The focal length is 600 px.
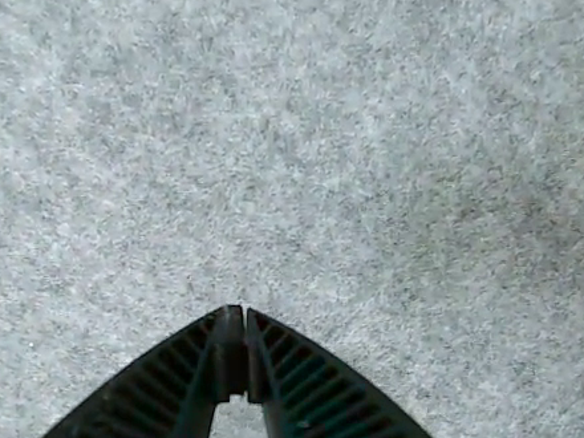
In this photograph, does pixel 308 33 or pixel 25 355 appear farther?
pixel 25 355

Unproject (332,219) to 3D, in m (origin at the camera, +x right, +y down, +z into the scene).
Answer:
(0.013, 0.000, 0.196)

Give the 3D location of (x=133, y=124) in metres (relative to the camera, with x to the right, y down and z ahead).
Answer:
(-0.050, -0.030, 0.189)

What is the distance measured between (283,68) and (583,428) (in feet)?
0.527

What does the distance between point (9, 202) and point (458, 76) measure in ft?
0.487

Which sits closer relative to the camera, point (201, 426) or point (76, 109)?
point (201, 426)

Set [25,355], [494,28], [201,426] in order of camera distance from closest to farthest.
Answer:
1. [201,426]
2. [494,28]
3. [25,355]

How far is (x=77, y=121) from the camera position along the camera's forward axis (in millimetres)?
189

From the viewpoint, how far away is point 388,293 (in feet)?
0.665

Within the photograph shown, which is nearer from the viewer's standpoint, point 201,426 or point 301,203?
point 201,426

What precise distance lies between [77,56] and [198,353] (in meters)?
0.113

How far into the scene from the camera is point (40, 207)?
0.648ft

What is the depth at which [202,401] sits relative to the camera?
110 millimetres

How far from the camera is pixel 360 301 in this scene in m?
0.204

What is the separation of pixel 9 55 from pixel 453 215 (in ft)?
0.483

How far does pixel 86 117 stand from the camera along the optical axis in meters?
0.189

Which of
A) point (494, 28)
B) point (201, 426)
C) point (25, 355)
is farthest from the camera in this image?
point (25, 355)

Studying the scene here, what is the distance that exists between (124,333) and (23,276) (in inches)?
1.56

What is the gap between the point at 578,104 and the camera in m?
0.184

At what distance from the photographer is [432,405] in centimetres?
21.4

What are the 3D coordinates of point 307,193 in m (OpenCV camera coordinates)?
(0.005, -0.008, 0.194)

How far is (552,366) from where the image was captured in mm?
208

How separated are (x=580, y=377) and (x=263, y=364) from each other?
5.65 inches
